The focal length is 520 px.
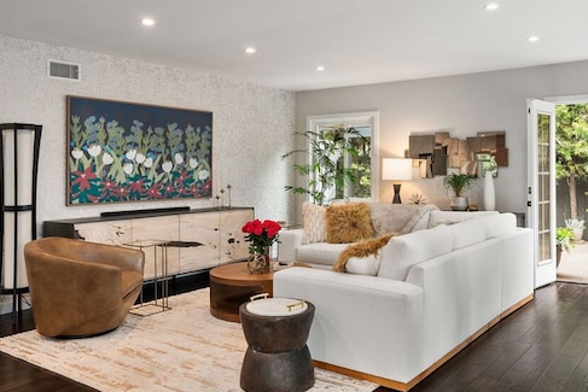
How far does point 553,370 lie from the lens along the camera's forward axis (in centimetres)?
328

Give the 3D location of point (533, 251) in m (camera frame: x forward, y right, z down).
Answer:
(5.20, 2.41, 0.56)

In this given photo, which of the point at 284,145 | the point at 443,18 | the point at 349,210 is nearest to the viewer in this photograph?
the point at 443,18

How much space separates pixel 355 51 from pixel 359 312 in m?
3.10

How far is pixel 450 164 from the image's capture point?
658 centimetres

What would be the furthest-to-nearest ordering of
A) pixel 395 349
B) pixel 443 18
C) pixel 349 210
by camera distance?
pixel 349 210, pixel 443 18, pixel 395 349

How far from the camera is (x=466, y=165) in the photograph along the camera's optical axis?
21.2 ft

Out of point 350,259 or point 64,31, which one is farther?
point 64,31

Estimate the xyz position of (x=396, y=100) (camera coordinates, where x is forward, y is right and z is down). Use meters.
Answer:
(7.07, 1.40, -1.30)

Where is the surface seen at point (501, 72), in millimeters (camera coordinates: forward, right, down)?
(6186, 2511, -1489)

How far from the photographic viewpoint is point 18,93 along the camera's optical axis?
16.3ft

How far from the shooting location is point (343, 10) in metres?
3.95

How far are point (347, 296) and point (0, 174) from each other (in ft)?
10.6

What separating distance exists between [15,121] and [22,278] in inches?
56.9

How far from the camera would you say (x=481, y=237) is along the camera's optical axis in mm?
4276

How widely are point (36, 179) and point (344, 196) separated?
4298 millimetres

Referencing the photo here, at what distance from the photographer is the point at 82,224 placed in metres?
4.99

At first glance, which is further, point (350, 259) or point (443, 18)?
point (443, 18)

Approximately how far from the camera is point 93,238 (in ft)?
16.7

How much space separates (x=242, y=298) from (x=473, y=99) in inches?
151

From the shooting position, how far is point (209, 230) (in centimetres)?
619

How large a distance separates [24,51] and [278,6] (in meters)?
2.65

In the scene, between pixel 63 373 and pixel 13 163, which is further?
pixel 13 163
